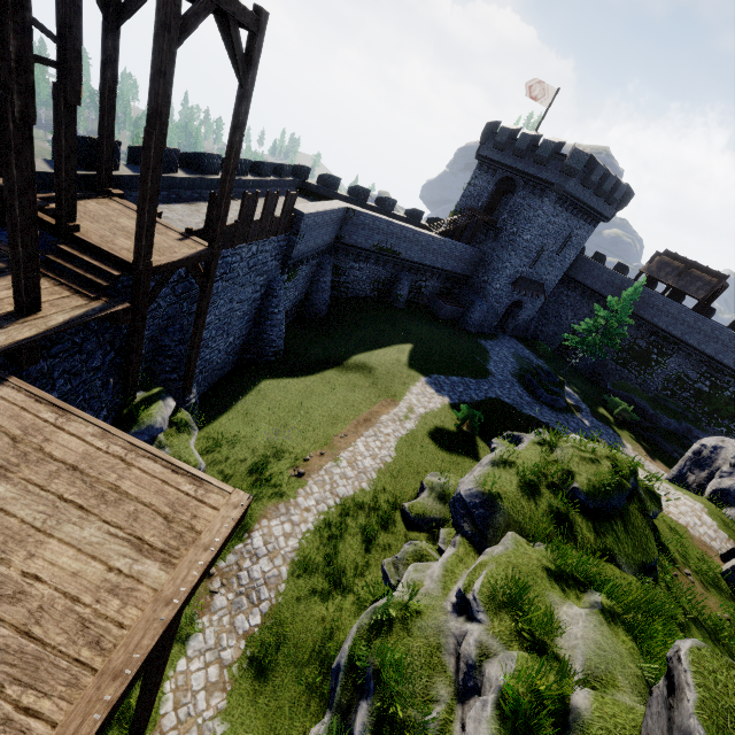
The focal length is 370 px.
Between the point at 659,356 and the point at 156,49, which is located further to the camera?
the point at 659,356

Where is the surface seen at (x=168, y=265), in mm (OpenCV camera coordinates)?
(-5274, -2690, 9727)

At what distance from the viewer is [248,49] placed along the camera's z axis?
29.3 feet

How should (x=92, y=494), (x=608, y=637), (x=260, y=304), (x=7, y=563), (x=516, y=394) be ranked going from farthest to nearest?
(x=516, y=394) > (x=260, y=304) > (x=608, y=637) > (x=92, y=494) > (x=7, y=563)

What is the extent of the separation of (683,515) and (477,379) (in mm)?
14248

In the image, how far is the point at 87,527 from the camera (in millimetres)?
4590

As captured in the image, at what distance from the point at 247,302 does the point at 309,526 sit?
1174cm

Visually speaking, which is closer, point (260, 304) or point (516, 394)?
point (260, 304)

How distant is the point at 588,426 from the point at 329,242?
79.5ft

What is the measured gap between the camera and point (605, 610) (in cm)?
733

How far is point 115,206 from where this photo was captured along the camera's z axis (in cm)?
1129

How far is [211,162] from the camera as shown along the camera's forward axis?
17203 millimetres

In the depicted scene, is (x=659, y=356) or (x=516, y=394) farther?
(x=659, y=356)

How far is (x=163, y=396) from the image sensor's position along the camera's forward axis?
12281 millimetres

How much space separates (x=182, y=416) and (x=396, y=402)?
36.7 feet

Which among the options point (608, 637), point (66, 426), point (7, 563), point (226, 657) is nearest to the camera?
point (7, 563)

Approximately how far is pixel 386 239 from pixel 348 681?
2801cm

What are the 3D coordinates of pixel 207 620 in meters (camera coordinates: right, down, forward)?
(-4.11, 6.49, 9.42)

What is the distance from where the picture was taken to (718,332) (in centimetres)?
3300

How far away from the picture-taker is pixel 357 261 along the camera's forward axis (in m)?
30.0

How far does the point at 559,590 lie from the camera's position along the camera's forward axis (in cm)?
784

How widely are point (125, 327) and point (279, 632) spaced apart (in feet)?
30.9

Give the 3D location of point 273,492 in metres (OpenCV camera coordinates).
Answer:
(-3.31, 4.41, 13.02)
